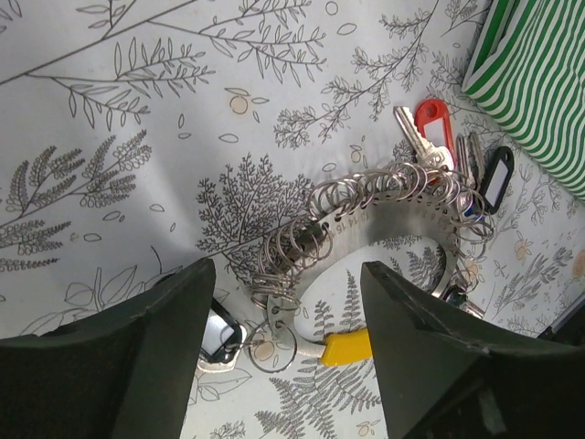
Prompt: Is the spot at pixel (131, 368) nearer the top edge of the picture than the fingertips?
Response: No.

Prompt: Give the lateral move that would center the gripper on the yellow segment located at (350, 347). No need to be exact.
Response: Maybe 3 centimeters to the right.

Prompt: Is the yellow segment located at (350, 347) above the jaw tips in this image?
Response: No.

